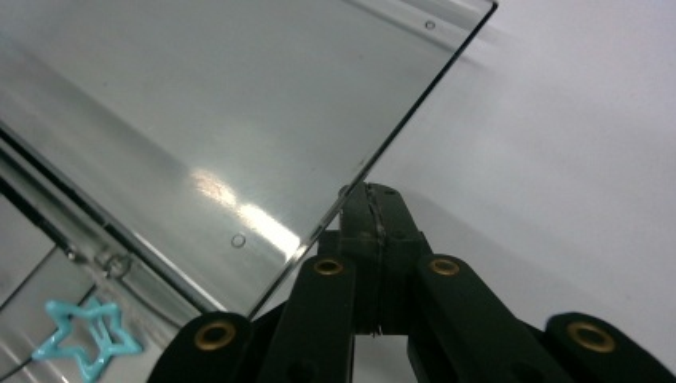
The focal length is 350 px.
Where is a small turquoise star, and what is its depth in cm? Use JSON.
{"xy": [62, 310], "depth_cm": 11.2}
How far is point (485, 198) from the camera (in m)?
0.11
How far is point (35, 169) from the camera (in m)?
0.14
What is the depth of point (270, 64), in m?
0.14
